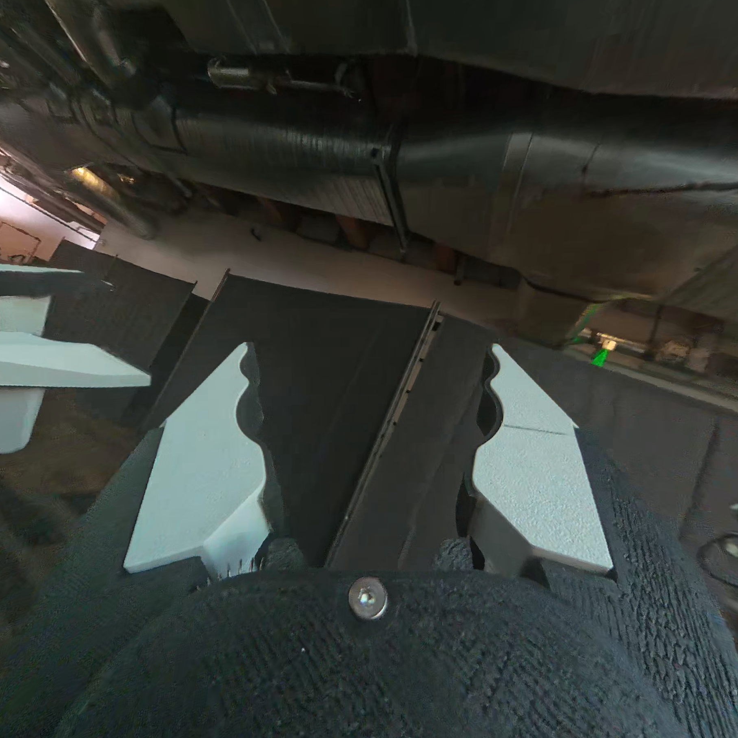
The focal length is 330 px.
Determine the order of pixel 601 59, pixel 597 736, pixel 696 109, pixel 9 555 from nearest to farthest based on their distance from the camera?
pixel 597 736 < pixel 601 59 < pixel 696 109 < pixel 9 555

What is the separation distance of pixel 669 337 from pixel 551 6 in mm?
3244

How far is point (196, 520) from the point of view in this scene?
65 millimetres

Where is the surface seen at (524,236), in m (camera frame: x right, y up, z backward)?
(0.898, 0.766, -1.893)

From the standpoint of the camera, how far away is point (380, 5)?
1.152 m

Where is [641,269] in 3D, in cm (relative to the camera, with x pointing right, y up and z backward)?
(147.7, 53.7, -176.9)

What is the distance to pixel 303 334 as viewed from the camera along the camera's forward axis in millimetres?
1826

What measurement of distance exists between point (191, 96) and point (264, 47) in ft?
4.513

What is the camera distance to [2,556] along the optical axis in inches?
54.90

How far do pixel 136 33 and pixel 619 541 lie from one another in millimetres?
3462

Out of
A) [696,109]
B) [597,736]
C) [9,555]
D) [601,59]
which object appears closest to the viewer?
[597,736]

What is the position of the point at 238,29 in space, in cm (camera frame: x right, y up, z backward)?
(-58.0, 150.3, -146.8)

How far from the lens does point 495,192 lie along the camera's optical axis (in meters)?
1.677

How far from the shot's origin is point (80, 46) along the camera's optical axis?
2.059 m

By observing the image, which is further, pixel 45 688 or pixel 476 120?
pixel 476 120

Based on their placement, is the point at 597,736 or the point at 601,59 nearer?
the point at 597,736

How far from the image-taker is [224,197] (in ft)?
16.125

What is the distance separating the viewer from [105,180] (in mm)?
4876

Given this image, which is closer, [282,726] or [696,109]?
[282,726]

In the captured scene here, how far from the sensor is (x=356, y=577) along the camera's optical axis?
0.053 meters

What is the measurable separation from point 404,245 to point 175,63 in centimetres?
208.5

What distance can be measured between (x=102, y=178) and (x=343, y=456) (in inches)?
236.34

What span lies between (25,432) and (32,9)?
371.4 cm
